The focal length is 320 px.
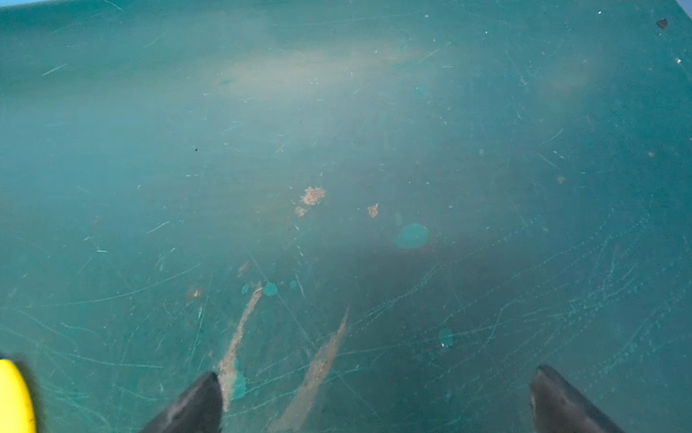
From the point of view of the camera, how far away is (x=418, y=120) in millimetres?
226

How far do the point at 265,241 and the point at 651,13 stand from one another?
0.35 metres

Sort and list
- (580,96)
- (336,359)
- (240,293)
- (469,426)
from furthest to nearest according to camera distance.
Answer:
(580,96) → (240,293) → (336,359) → (469,426)

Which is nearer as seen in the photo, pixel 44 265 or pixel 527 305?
pixel 527 305

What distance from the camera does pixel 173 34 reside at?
0.33m

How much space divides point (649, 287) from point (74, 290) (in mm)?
324

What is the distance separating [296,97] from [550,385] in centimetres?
23.8

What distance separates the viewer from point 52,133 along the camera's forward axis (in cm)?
28.1

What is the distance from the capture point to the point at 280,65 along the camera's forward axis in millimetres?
277

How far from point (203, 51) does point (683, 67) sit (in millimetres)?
394

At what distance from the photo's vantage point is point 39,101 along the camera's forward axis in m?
0.31

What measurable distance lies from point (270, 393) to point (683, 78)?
1.078 ft

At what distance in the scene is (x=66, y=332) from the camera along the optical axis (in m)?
0.20

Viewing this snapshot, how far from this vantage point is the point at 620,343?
0.14 m

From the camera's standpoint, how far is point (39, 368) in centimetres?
19.0

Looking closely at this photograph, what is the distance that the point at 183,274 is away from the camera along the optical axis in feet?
0.66

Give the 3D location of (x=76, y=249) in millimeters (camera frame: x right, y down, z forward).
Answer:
(-175, 20, 223)

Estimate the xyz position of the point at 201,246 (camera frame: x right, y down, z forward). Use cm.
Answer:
(-8.9, 1.7, 20.8)

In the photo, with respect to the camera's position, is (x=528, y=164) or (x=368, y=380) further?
(x=528, y=164)

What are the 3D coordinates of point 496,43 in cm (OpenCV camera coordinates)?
(12.5, -13.3, 24.9)

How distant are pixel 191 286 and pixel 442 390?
14.9 centimetres

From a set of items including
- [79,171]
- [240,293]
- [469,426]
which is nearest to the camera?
[469,426]

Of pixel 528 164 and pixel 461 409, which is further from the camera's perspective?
pixel 528 164
